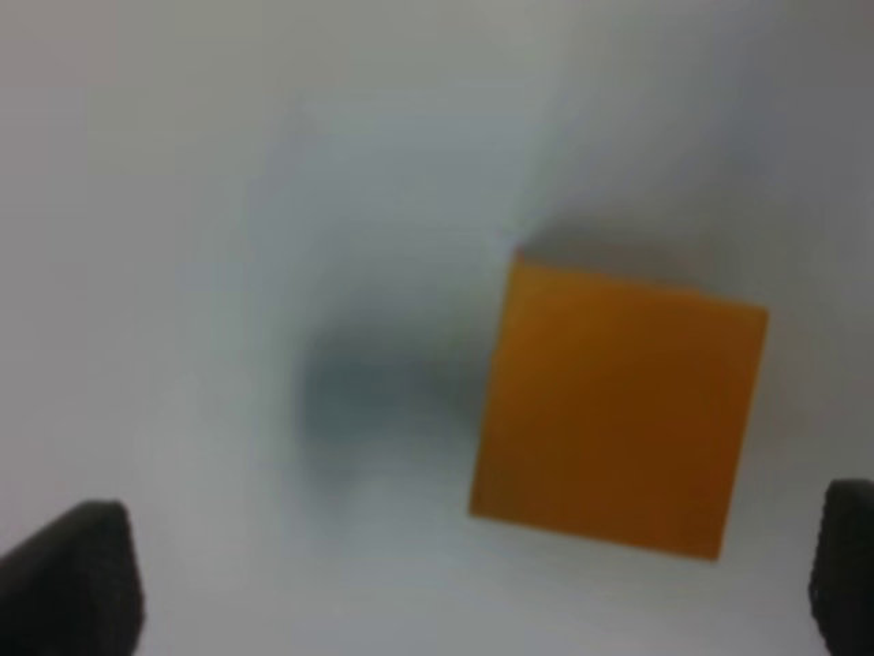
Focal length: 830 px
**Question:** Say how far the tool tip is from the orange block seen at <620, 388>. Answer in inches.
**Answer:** 1.4 inches.

